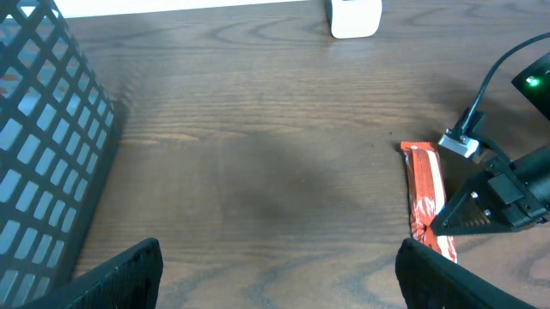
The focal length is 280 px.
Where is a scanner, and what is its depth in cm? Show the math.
Location: (356, 17)
Opposite edges: (327, 19), (380, 19)
Size in pixels = 380 - 327 = 53 px
True size ≈ 9.4 cm
Depth = focal length · true size / size in pixels = 280 · 9.4 / 53 = 49.7 cm
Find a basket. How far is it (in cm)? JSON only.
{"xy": [43, 136], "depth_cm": 26.1}
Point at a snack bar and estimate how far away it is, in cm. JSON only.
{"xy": [426, 185], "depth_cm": 35.6}
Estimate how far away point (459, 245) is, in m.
0.334
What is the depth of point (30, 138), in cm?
24.7
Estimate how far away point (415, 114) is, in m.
0.434
